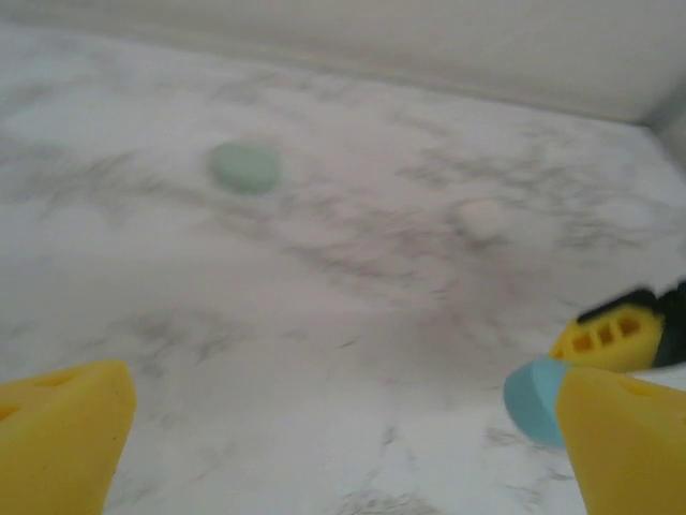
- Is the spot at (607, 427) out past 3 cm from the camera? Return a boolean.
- true
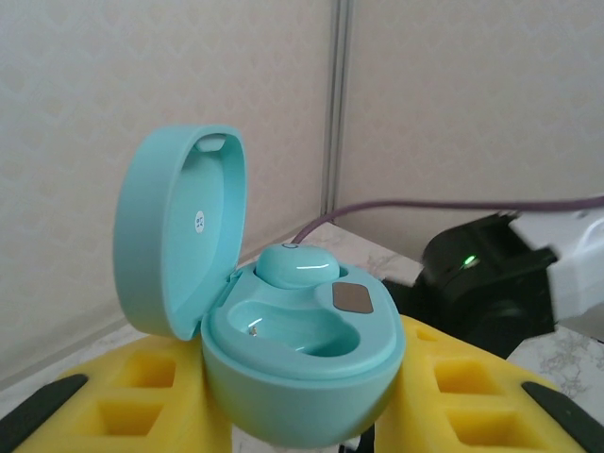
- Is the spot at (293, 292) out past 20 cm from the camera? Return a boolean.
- false
